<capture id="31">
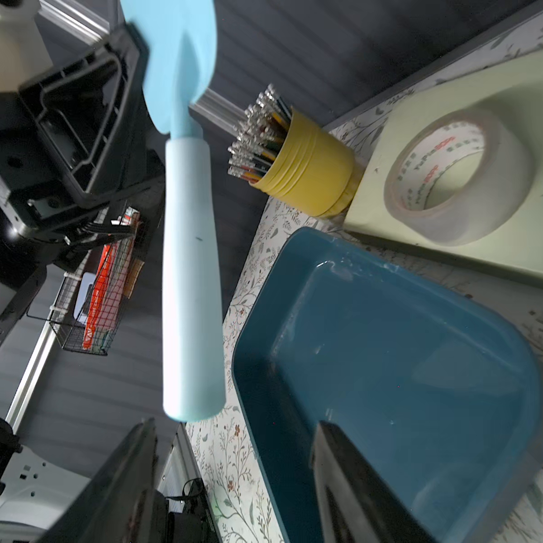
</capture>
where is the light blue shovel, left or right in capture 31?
Left

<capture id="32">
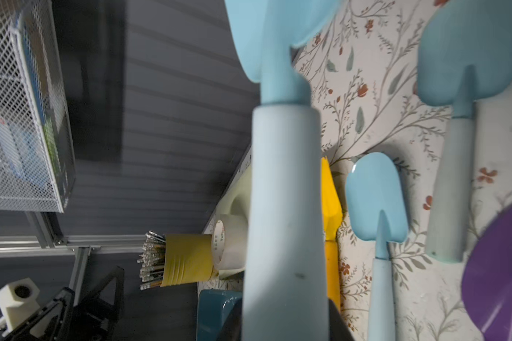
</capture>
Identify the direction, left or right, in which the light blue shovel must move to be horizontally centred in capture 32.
Left

